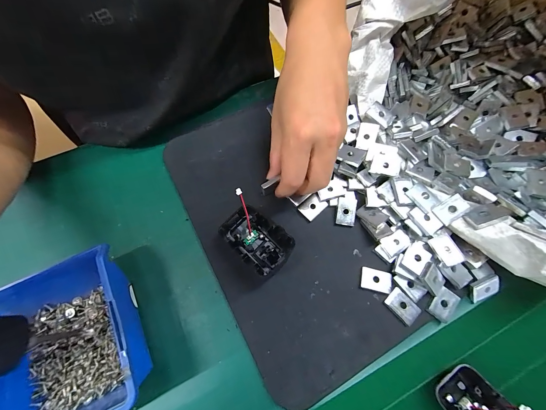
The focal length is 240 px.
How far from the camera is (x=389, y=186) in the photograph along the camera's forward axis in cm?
24.6

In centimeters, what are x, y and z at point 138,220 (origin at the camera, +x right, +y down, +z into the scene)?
(-14.4, 1.6, 25.9)

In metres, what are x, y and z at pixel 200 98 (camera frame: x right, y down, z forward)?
(-0.084, -0.124, 0.281)

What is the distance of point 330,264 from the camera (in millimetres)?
241

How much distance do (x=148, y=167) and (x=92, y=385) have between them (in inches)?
8.24

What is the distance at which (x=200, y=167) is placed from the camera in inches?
10.86

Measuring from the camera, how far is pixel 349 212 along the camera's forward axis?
251mm

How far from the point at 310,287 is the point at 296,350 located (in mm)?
55

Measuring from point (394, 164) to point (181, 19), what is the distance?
22.5 cm

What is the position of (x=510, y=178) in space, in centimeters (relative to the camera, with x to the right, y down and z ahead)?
(24.1, -2.7, 24.6)

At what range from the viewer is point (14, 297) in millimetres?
198

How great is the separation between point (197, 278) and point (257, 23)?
0.311 m

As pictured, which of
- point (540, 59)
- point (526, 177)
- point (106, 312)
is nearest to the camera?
point (106, 312)

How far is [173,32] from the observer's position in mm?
188

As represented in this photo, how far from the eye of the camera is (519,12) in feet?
1.021

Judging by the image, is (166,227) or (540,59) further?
(540,59)

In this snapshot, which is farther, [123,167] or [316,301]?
[123,167]

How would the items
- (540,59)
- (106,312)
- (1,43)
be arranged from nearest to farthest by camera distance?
(1,43) → (106,312) → (540,59)

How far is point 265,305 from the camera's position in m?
0.227

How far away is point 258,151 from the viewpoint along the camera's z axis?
0.286 metres

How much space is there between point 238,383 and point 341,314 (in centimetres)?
10.7

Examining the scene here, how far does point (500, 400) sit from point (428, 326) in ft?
0.215

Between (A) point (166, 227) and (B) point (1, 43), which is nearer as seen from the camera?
(B) point (1, 43)
